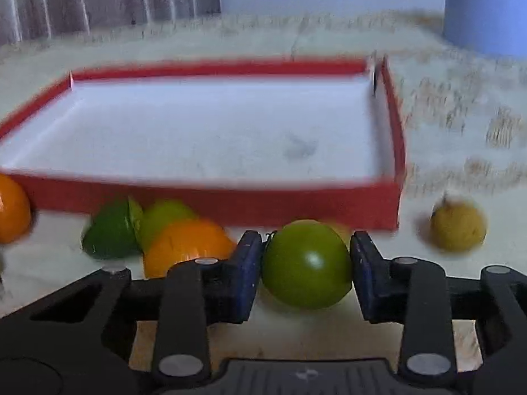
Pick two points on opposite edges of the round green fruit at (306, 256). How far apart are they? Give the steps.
Actual size ≈ 3.0 cm
Endpoints: (306, 219), (306, 310)
Apparent size = 310 − 219 = 91 px
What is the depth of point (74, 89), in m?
0.391
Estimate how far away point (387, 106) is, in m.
0.300
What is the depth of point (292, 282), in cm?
12.5
